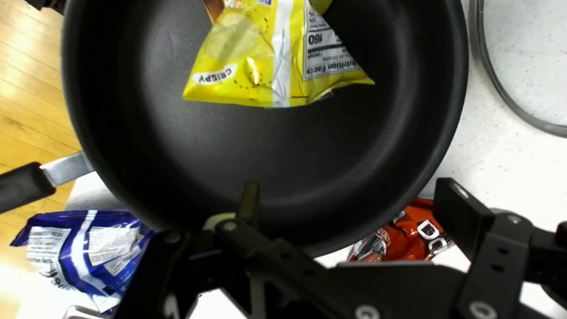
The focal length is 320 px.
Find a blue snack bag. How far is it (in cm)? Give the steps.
Position in the image: (85, 244)
Edges: (57, 286), (101, 210)
Apparent size = sqrt((101 - 57)^2 + (286 - 210)^2) = 88 px
True size: about 6.9 cm
Distance = focal length * true size / apparent size = 320 * 6.9 / 88 = 25.1 cm
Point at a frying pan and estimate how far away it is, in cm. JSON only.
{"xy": [341, 155], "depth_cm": 30.2}
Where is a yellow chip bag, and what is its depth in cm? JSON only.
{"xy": [274, 60], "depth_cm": 19.1}
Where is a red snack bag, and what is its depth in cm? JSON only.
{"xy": [412, 238], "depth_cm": 29.6}
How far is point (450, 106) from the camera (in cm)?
24.2
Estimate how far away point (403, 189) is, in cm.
26.6
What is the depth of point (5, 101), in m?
1.09
